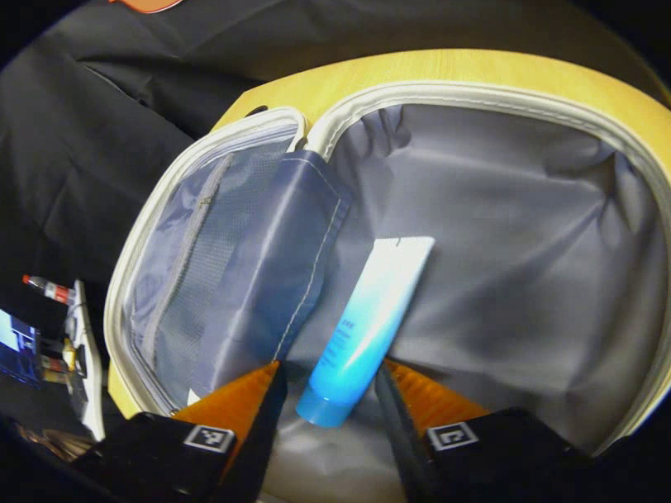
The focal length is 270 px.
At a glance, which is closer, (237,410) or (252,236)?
(237,410)

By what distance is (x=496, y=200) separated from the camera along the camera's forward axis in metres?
0.149

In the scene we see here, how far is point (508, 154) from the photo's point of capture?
14.5 centimetres

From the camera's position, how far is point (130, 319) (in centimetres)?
21.2

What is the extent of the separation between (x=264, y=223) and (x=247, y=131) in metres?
0.138

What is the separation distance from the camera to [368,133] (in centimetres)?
16.5

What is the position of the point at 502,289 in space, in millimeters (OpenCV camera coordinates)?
(95, 24, 128)

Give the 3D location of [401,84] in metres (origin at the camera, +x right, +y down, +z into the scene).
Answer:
(0.044, -0.128, 0.141)

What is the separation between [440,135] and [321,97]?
8.34 inches

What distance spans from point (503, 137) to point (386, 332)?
15.9 centimetres

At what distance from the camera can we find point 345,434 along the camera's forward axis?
4.71 inches

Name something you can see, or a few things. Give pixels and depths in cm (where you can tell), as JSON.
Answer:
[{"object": "zipped mesh pocket", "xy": [196, 260]}, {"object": "white-and-blue tube", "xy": [364, 329], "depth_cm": 12.5}, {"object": "suitcase", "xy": [519, 98], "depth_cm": 10.4}]

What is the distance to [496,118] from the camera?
0.126 meters

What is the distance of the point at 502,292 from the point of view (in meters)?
0.127

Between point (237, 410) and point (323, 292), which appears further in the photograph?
point (323, 292)

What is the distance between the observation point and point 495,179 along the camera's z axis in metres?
0.153

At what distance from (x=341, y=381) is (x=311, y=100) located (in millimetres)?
359

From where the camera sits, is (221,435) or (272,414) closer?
(221,435)
